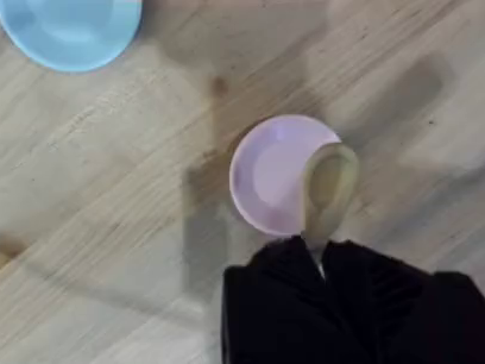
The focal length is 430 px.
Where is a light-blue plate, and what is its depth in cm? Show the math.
Position in the image: (68, 27)
Opposite edges: (8, 36), (134, 36)
Apparent size = 134 - 8 = 126 px
True size ≈ 6.9 cm
Depth = focal length · true size / apparent size = 430 · 6.9 / 126 = 23.5 cm
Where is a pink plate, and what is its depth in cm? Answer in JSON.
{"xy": [278, 173], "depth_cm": 28.7}
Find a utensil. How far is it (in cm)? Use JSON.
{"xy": [329, 183], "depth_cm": 18.8}
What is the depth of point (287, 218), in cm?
29.5
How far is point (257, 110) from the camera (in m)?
0.279
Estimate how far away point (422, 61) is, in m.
0.284
